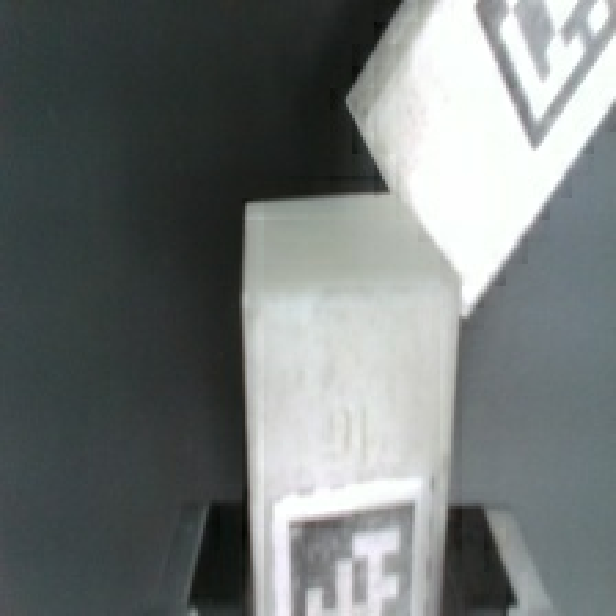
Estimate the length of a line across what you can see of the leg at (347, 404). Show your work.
Real size ≈ 3.2 cm
Edge pixels: (246, 404), (452, 404)
Apparent size = 452 − 246 = 206 px
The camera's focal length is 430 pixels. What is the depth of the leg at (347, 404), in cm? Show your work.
Distance = focal length × real size ÷ apparent size = 430 × 3.2 ÷ 206 = 6.7 cm
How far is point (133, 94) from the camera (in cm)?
10.7
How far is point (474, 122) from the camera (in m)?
0.08
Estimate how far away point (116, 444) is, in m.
0.13
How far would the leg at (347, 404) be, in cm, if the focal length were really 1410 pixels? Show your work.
Distance = focal length × real size ÷ apparent size = 1410 × 3.2 ÷ 206 = 21.9 cm
